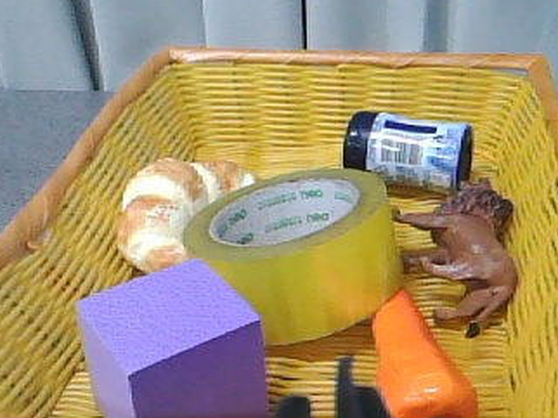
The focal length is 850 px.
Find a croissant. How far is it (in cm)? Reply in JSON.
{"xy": [167, 209], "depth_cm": 47.9}
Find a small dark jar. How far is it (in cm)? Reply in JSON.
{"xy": [409, 151], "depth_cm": 54.0}
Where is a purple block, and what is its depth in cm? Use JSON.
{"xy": [174, 344], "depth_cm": 33.9}
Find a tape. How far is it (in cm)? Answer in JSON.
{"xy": [295, 252], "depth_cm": 39.8}
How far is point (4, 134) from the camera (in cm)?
69.4
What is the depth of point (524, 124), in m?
0.568
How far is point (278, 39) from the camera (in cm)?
73.4
